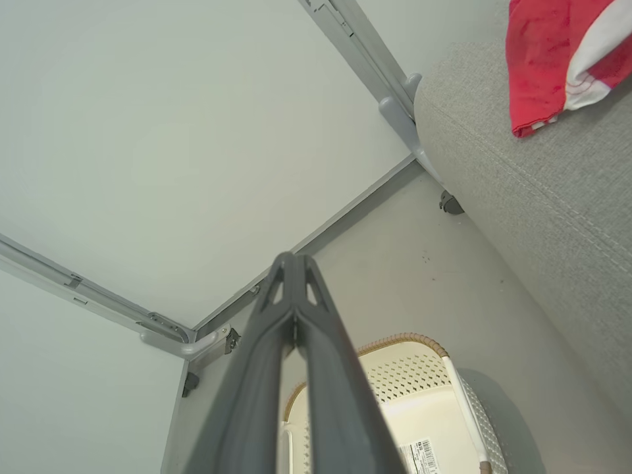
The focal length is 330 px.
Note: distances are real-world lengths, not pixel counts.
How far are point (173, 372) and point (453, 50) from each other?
1.053m

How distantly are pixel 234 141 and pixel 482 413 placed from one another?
69.4cm

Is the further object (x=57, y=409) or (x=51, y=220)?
(x=51, y=220)

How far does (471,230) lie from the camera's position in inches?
26.74

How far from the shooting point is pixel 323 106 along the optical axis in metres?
0.740

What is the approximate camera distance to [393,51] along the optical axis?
69.1cm

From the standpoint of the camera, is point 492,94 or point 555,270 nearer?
point 555,270

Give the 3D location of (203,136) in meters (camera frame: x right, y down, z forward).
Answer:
(-0.265, -0.238, 0.738)

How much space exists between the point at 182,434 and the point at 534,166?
3.664 ft

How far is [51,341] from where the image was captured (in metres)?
0.735

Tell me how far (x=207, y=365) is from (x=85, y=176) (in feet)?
2.300

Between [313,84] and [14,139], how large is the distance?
70.7 centimetres

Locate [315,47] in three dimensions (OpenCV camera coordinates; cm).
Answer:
(-0.1, -39.4, 66.7)

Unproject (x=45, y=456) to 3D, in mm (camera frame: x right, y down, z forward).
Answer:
(-573, 470, 608)

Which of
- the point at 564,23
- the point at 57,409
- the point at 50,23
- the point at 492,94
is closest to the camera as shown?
the point at 564,23

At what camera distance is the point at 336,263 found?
0.916 metres

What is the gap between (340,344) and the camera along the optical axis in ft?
0.240

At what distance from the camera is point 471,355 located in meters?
0.549

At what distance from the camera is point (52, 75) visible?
0.610 meters

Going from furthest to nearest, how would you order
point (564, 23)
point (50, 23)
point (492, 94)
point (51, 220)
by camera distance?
point (51, 220)
point (50, 23)
point (492, 94)
point (564, 23)

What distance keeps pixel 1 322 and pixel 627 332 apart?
3.438ft

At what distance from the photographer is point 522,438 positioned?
0.445 m

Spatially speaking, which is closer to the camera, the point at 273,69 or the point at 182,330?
the point at 273,69
